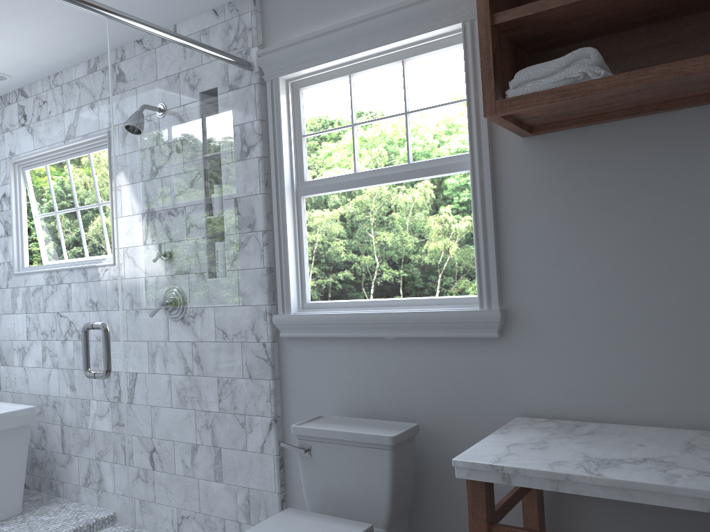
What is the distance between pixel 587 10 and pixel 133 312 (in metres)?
4.34

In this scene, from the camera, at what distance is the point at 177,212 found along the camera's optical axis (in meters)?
5.63

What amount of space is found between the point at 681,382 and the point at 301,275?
4.91 ft

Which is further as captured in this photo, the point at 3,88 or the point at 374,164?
the point at 374,164

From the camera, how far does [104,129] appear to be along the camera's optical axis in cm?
590

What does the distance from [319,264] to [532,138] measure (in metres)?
13.1

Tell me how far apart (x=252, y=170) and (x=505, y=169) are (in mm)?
4394

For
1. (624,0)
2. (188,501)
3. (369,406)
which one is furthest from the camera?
(188,501)

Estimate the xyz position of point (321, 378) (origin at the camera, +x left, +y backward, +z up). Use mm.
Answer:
(140, -2559, -469)

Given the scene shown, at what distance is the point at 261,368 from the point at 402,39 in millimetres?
3575

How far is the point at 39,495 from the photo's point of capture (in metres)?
4.68

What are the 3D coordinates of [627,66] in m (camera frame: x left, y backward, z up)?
(-0.84, -1.89, 0.61)

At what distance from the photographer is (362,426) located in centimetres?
225

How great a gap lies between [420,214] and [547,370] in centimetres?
1294

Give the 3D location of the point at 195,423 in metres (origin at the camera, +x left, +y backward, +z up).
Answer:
(1.25, -4.81, -1.23)

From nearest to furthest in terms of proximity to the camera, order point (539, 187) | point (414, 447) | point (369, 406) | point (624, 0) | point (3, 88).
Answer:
1. point (624, 0)
2. point (539, 187)
3. point (414, 447)
4. point (369, 406)
5. point (3, 88)

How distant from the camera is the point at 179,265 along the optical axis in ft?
17.7

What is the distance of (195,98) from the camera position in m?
6.26

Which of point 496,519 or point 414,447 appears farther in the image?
point 414,447

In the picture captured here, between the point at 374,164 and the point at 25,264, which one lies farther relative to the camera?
the point at 374,164

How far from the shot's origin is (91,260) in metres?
5.37

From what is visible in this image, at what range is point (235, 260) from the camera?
562 cm

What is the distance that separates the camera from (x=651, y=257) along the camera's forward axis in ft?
6.13
